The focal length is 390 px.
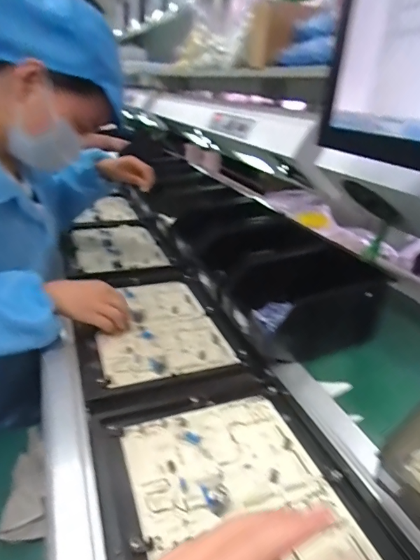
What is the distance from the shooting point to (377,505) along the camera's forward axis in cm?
41.4

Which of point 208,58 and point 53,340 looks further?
point 208,58

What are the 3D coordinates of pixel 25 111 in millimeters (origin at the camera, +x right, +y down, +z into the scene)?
(-329, -301, 699)

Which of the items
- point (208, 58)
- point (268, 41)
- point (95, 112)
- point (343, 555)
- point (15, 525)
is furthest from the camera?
point (208, 58)

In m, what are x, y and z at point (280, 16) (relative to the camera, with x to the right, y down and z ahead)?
(0.143, -0.532, 0.792)

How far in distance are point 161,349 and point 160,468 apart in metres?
0.226

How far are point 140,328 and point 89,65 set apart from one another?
474mm

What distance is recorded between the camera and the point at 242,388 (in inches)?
22.11

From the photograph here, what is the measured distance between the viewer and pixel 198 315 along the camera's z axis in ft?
2.445

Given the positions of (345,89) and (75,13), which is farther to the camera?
(75,13)

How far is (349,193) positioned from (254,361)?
331 millimetres

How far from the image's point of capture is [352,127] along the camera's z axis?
45.7 cm

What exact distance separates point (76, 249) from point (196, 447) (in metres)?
0.707

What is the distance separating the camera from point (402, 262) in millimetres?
1932

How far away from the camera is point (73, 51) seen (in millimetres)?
650

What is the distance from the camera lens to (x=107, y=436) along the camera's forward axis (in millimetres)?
467

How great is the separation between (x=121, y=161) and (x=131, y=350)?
1.598 feet

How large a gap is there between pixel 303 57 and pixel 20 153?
21.60 inches

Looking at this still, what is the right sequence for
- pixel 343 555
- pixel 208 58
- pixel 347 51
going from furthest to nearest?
pixel 208 58 > pixel 347 51 > pixel 343 555

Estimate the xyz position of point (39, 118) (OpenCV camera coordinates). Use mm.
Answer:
(-316, -299, 725)

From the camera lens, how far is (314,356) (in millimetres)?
613

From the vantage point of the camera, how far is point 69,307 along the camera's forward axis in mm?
607
